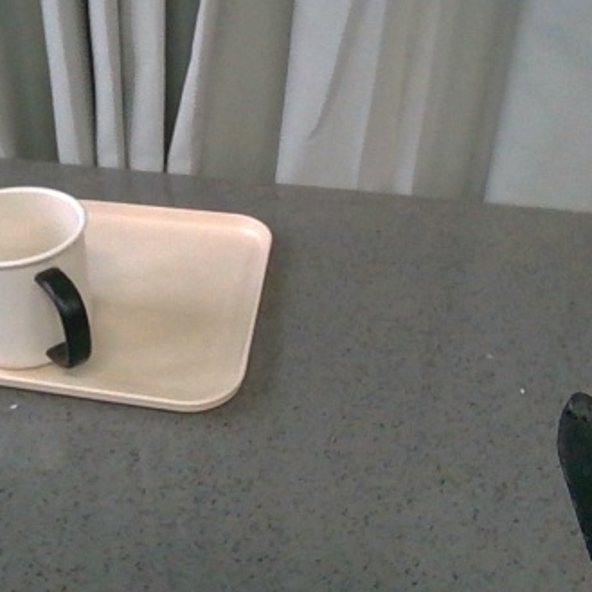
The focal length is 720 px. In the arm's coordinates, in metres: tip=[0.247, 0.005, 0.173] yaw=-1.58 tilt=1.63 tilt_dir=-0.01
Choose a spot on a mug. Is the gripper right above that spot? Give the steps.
Mug: at (9, 243)
Where the gripper would land: below the image
Offset right in the image ≈ -0.141 m
Offset up in the image ≈ 0.345 m
Image right, in the arm's axes = (cos(yaw), sin(yaw)) = (cos(-1.58), sin(-1.58)) = (-0.009, -1.000)
Image up, in the arm's axes = (-sin(yaw), cos(yaw)) = (1.000, -0.009)
Move = offset right × image right + offset up × image up = -0.141 × (-0.009, -1.000) + 0.345 × (1.000, -0.009) = (0.346, 0.138) m
Goal = tip + move = (0.247, 0.005) + (0.346, 0.138) = (0.593, 0.143) m
Distance to move = √(0.346² + 0.138²) = 0.373 m
Lined up (within 0.02 m)? 0.373 ≥ 0.02, so no
